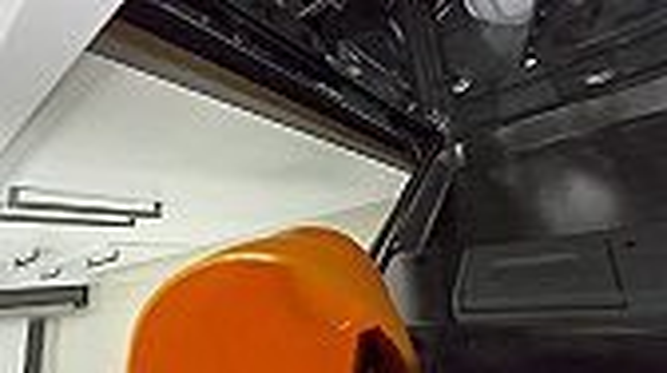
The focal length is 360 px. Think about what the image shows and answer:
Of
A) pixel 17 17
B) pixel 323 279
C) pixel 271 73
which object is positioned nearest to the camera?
pixel 323 279

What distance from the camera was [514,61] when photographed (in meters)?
0.73

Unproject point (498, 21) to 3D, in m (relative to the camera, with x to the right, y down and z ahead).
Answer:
(0.356, -0.356, 0.770)

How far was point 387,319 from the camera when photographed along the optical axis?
10.4 centimetres

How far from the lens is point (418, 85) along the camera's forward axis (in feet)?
2.37

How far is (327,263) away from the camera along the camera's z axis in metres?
0.12

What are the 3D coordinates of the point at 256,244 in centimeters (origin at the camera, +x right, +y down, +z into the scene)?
(-2.8, 2.1, 13.3)

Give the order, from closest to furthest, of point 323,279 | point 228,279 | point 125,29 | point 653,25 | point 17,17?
point 323,279
point 228,279
point 17,17
point 125,29
point 653,25

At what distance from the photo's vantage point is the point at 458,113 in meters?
0.80

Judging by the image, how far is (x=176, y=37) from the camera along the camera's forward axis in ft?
1.12

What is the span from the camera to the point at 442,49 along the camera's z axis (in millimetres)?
821

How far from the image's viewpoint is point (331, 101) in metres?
0.51

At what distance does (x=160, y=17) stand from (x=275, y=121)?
16.3cm

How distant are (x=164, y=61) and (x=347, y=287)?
0.985ft

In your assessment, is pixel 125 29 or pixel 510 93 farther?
pixel 510 93

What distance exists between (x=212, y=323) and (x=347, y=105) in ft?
1.43

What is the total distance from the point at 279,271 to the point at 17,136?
424 mm

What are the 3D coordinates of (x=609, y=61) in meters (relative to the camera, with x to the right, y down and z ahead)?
(0.482, -0.218, 0.622)

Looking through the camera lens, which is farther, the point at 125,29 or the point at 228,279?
the point at 125,29

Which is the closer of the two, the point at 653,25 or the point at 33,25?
the point at 33,25

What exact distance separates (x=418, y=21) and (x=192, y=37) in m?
0.54

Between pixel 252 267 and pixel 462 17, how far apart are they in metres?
0.84

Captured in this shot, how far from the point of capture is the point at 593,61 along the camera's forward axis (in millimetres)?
638
